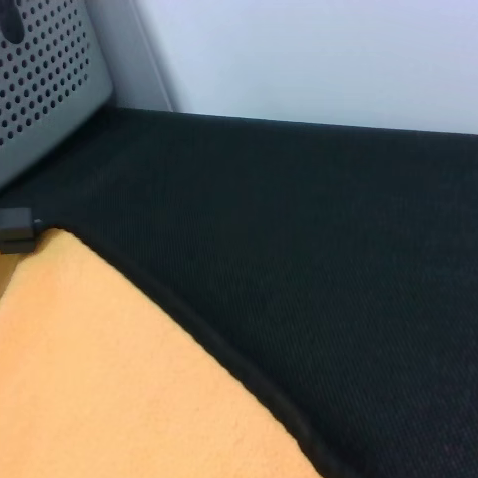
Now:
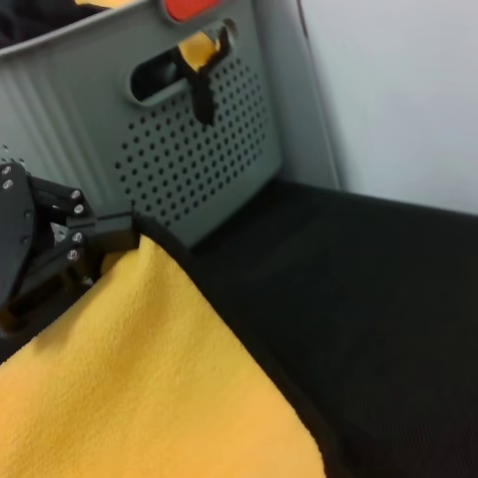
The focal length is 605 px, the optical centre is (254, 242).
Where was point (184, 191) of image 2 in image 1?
[5, 116]
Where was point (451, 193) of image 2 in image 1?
[266, 105]
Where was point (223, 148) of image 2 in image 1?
[43, 72]
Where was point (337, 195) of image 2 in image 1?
[164, 115]
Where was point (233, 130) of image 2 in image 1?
[52, 53]
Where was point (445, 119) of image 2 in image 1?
[249, 33]
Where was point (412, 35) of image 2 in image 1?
out of view
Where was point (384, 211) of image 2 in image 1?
[205, 124]
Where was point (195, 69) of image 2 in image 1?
out of view
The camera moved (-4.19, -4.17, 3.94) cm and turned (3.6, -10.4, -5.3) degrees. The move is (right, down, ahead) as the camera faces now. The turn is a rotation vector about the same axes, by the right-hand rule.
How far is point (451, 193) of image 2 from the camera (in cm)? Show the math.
In image 1: (266, 105)
Lens distortion: small
Without the rotation = (266, 105) rotated by (-3.6, 10.4, 5.3) degrees = (388, 149)
Shift in x = 388 − 451 = -63 px
Pixels from centre = 388 − 254 = 134 px
Depth = (focal length × move right − pixels from centre × move ahead) / shift = (605 × (-4.19) − 134 × 3.94) / (-63) = (-2534.95 − 527.96) / (-63) = -3062.91 / (-63) = 48.6 cm
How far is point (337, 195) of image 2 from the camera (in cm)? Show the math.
In image 1: (164, 115)
Lens distortion: small
Without the rotation = (164, 115) rotated by (-3.6, 10.4, 5.3) degrees = (285, 153)
Shift in x = 285 − 337 = -52 px
Pixels from centre = 285 − 254 = 31 px
Depth = (focal length × move right − pixels from centre × move ahead) / shift = (605 × (-4.19) − 31 × 3.94) / (-52) = (-2534.95 − 122.14) / (-52) = -2657.09 / (-52) = 51.1 cm
